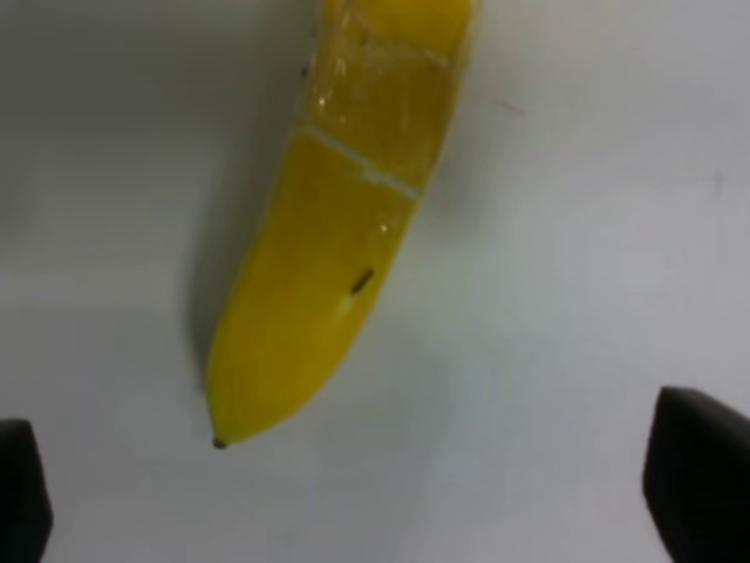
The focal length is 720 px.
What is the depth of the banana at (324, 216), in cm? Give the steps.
True span ≈ 3.1 cm
Edges: (271, 199), (402, 241)
Span in the image = √((402 − 271)² + (241 − 199)²) = 138 px
Distance from the camera = focal length × true span ÷ span in the image = 720 × 3.1 ÷ 138 = 16.2 cm
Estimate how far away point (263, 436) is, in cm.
20.5
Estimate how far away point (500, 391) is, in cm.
20.3
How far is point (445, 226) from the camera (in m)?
0.186
